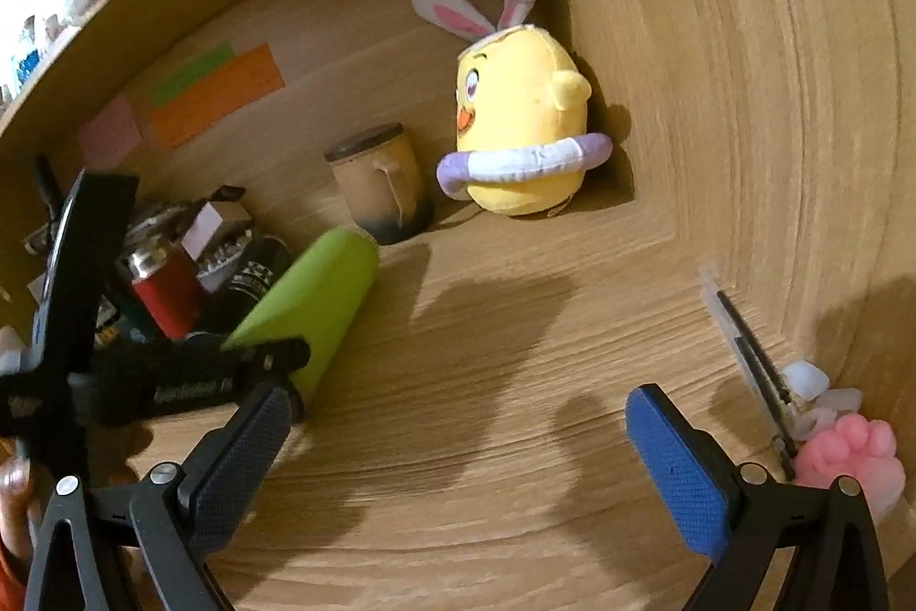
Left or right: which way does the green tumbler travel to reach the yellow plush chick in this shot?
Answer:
right
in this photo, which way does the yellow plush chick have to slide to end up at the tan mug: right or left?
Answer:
left
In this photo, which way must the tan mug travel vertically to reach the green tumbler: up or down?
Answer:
down
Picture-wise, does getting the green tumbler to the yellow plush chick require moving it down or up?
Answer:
up
